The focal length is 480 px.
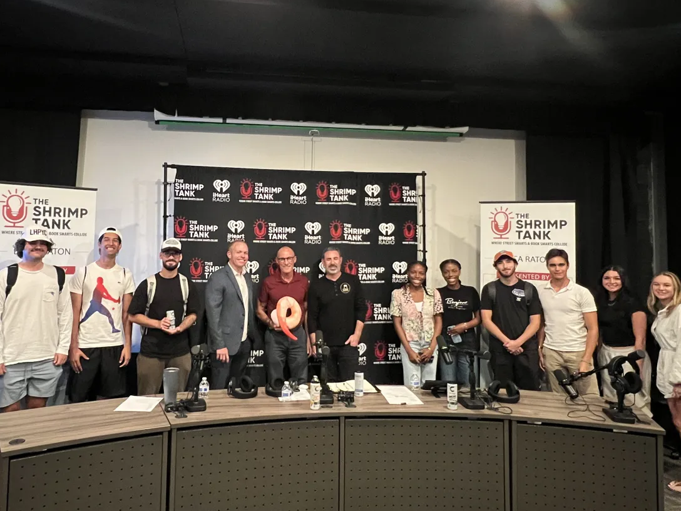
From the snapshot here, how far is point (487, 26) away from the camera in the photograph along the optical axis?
139 inches

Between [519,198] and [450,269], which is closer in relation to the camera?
[450,269]

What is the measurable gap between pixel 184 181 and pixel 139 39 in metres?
1.39

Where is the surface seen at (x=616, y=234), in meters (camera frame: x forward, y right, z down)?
(5.38, 2.85, -0.25)

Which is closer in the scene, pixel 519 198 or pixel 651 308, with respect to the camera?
pixel 651 308

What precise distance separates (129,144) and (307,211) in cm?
200

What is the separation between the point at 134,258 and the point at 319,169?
219 cm

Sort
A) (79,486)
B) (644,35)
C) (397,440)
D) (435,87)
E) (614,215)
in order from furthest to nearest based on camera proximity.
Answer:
(614,215)
(435,87)
(644,35)
(397,440)
(79,486)

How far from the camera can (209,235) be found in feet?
14.8

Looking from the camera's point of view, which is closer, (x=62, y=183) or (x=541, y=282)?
(x=62, y=183)

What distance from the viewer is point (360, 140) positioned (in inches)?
209

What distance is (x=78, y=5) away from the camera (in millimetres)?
2956

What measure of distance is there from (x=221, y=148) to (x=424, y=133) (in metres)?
2.27

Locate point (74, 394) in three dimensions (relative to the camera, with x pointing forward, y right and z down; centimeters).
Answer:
(366, -213, 111)

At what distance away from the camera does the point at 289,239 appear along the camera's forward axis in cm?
474

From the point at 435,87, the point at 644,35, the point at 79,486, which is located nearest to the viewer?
the point at 79,486

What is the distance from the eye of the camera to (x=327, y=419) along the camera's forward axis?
2789mm

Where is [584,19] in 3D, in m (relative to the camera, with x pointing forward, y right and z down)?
(3.48, 1.71, -1.68)

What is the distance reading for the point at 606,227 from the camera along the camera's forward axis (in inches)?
215

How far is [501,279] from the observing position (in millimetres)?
4603

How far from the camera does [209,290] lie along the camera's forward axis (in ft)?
13.3

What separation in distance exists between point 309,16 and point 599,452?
10.6 ft

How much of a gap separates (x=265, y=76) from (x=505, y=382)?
10.1ft
